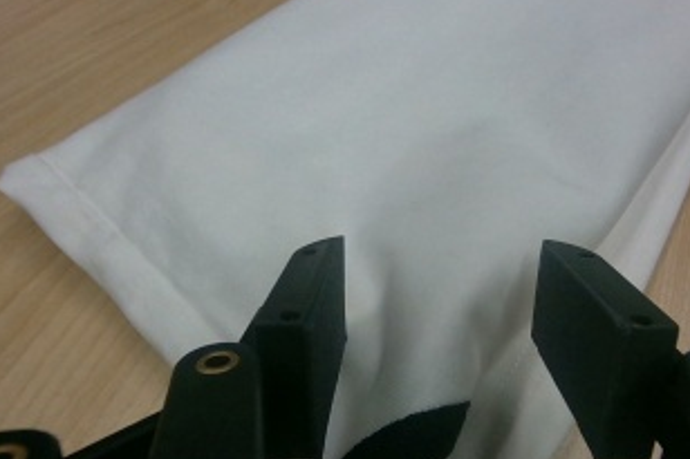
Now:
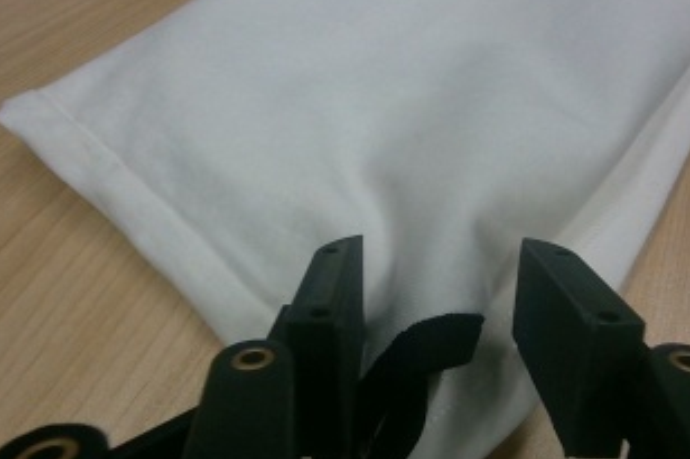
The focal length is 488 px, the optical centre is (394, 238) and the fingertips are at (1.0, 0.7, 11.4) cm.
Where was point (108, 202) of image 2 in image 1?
[103, 271]
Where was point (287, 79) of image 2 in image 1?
[284, 139]
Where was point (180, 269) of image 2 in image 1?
[171, 341]
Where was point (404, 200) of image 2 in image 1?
[397, 269]
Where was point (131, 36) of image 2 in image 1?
[131, 92]
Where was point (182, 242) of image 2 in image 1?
[177, 312]
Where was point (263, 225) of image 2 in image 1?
[254, 295]
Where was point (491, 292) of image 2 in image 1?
[482, 369]
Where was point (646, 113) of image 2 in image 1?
[639, 178]
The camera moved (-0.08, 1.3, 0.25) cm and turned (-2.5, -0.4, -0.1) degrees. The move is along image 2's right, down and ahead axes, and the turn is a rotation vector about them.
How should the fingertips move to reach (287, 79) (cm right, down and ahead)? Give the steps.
Match in image 1: (284, 139)
Lens distortion: small
Without the rotation = (284, 139) rotated by (2.5, 0.4, 0.1) degrees = (287, 117)
Parallax in y = 117 - 79 = 38 px
Pixels from centre = 117 - 238 = -121 px
Depth = (focal length · move down - pixels from centre · move ahead) / parallax = (488 · 1.3 - (-121) · 0.25) / 38 = (634.4 - (-30.25)) / 38 = 664.65 / 38 = 17.5 cm
Right of the camera = (x - centre x) · depth / focal length = (287 - 394) · 17.5 / 488 = -3.8 cm
Down from the camera = (y - centre y) · depth / focal length = (79 - 238) · 17.5 / 488 = -5.7 cm
Offset = (right, down, depth) - fingertips = (-3.8, -5.7, 17.5) - (1.0, 0.7, 11.4) = (-4.8, -6.4, 6.1) cm
Between the fingers? no
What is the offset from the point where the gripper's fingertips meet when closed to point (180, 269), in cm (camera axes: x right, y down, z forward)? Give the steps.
Match in image 1: (171, 341)
Lens distortion: small
Without the rotation = (171, 341) rotated by (2.5, 0.4, 0.1) degrees = (177, 318)
Parallax in y = 318 - 269 = 49 px
Pixels from centre = 318 - 238 = 80 px
Depth = (focal length · move down - pixels from centre · move ahead) / parallax = (488 · 1.3 - 80 · 0.25) / 49 = (634.4 - 20) / 49 = 614.4 / 49 = 12.5 cm
Right of the camera = (x - centre x) · depth / focal length = (180 - 394) · 12.5 / 488 = -5.5 cm
Down from the camera = (y - centre y) · depth / focal length = (269 - 238) · 12.5 / 488 = 0.8 cm
Offset = (right, down, depth) - fingertips = (-5.5, 0.8, 12.5) - (1.0, 0.7, 11.4) = (-6.5, 0.1, 1.1) cm
Between the fingers? no
